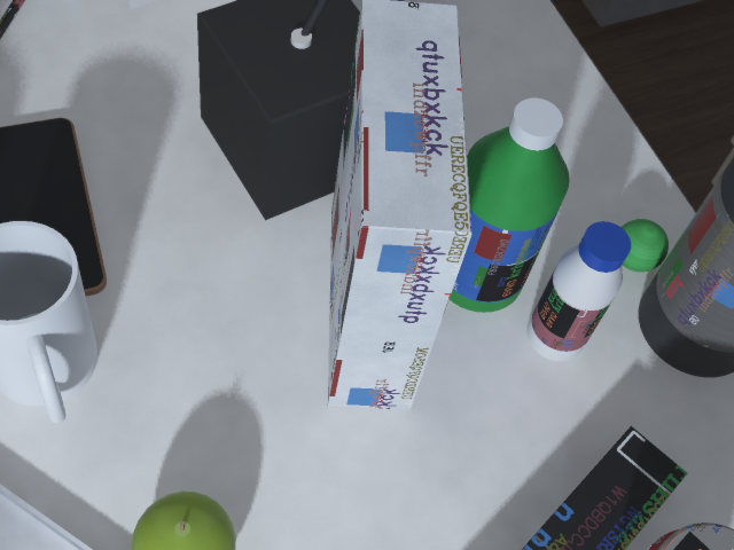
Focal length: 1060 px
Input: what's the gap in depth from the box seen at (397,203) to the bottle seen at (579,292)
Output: by 13.9 cm
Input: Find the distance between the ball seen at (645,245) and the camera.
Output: Looks like 77.3 cm.
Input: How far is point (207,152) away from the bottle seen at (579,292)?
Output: About 31.2 cm apart.
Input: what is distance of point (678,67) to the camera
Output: It's roughly 216.9 cm from the lens.
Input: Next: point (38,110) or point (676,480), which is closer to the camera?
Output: Point (676,480) is nearer the lens.
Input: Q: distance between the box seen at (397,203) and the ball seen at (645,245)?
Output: Estimated: 29.7 cm.
